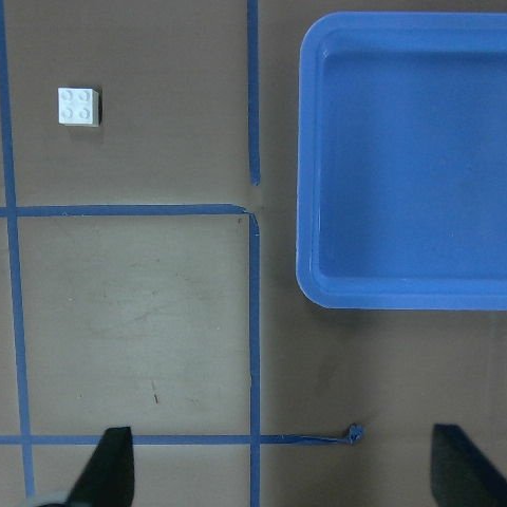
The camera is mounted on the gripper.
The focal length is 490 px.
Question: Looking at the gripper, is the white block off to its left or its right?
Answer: left

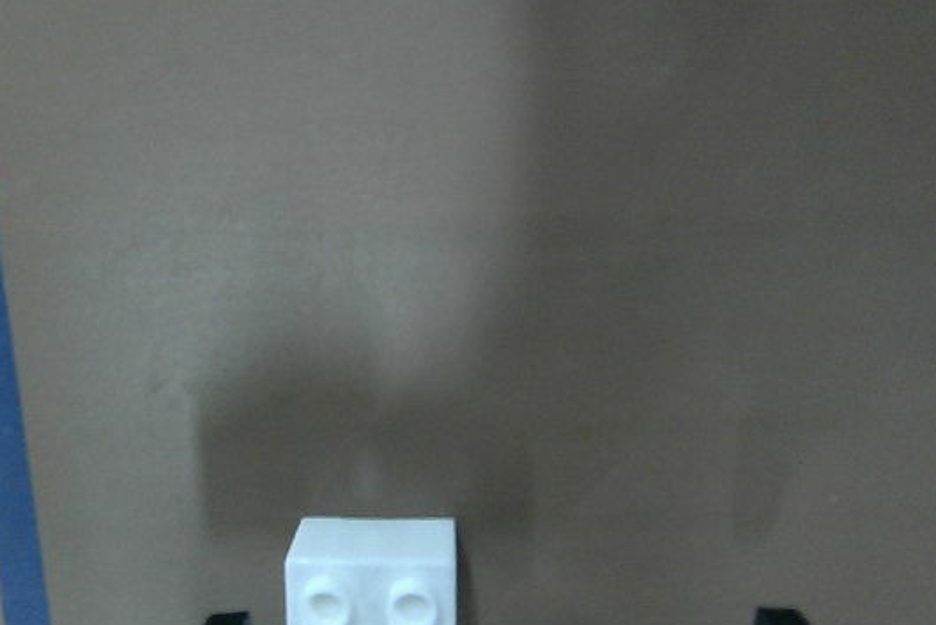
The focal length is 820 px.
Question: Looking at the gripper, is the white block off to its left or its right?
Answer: left

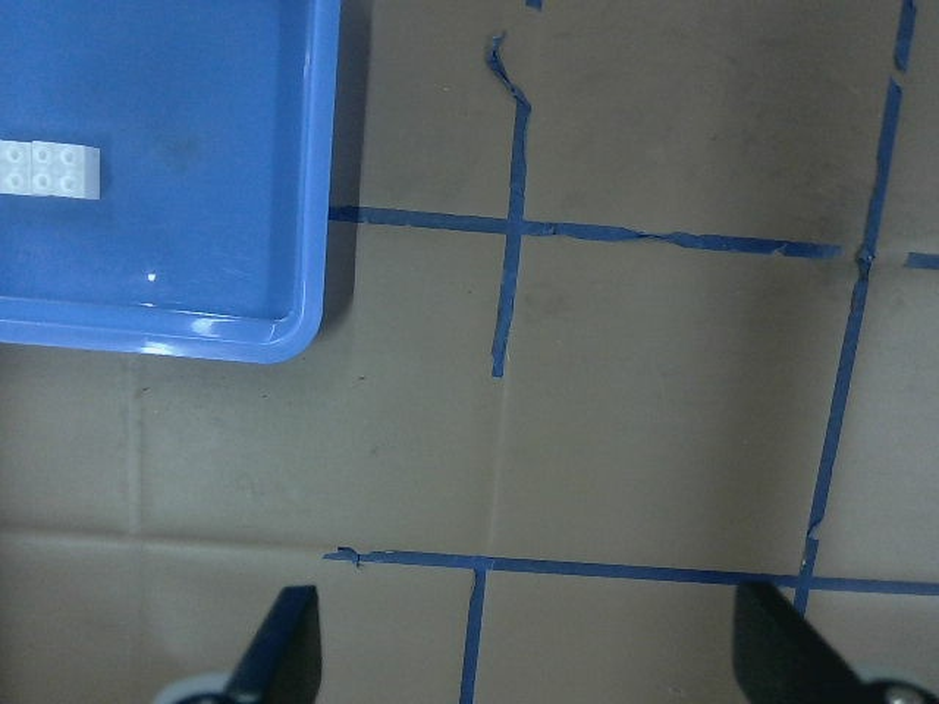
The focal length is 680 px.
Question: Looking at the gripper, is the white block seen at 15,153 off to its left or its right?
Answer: left

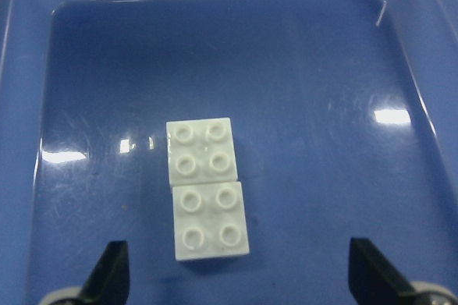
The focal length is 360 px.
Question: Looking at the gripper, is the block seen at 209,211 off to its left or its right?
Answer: left

